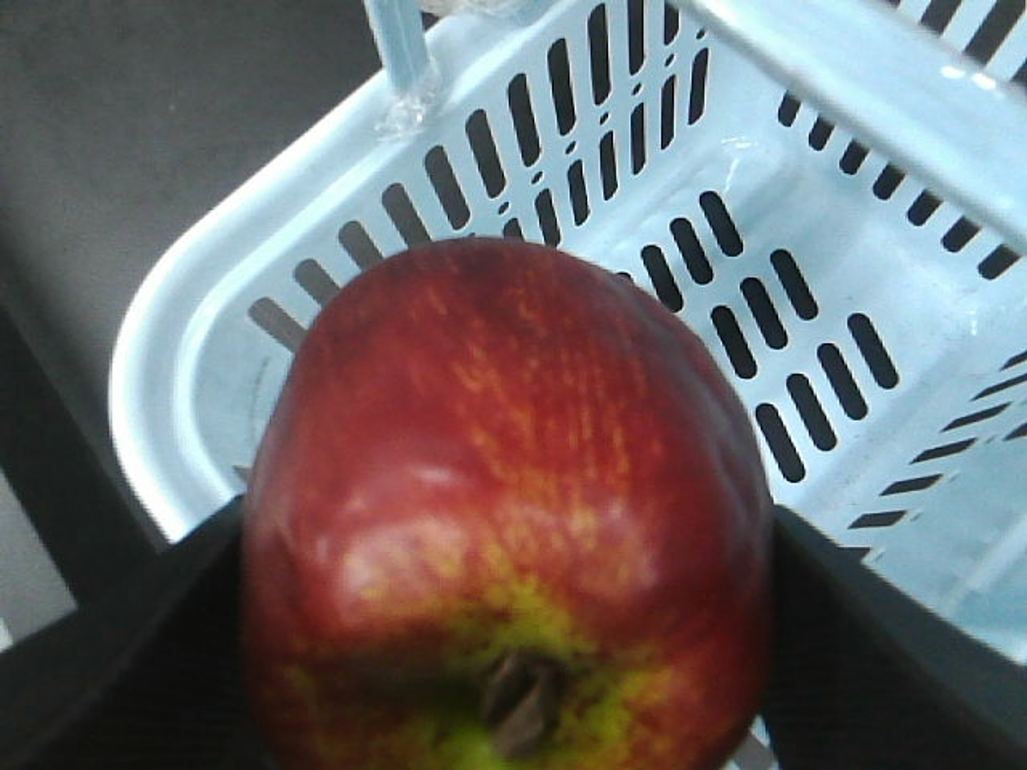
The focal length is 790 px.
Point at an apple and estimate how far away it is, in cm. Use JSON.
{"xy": [507, 514], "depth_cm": 8.0}
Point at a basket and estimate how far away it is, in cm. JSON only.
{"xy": [828, 228], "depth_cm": 33.6}
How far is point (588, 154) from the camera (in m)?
0.294
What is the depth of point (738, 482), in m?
0.094
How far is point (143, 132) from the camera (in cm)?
40.3
